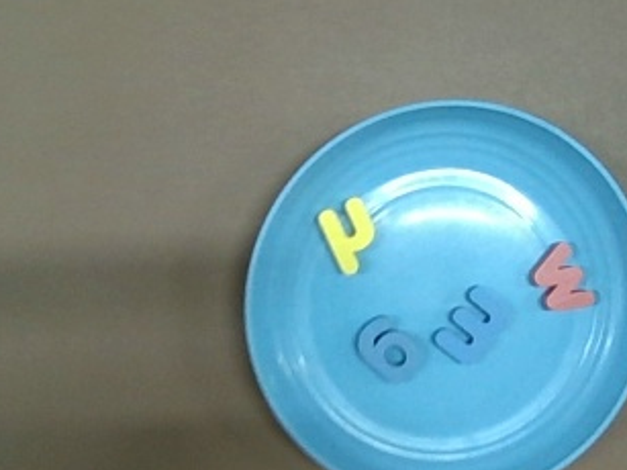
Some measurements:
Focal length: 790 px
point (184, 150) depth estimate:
39.8 centimeters
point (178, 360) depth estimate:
40.3 centimeters
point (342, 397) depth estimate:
39.9 centimeters
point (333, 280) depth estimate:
39.7 centimeters
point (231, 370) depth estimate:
40.3 centimeters
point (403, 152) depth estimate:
38.8 centimeters
